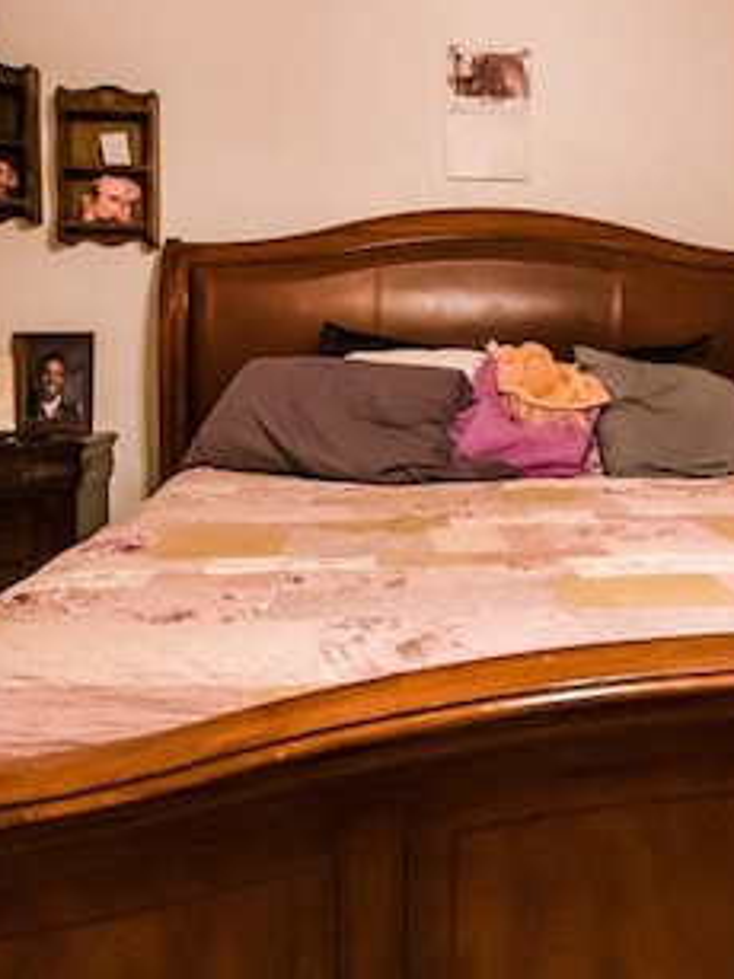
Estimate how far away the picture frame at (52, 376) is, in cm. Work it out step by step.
Endpoints: (52, 331), (52, 433)
Physical size ≈ 29.9 cm
Size in the image = 433 - 331 = 102 px
Focal length ≈ 1050 px
Depth = focal length · physical size / size in the image = 1050 · 29.9 / 102 = 307.8 cm
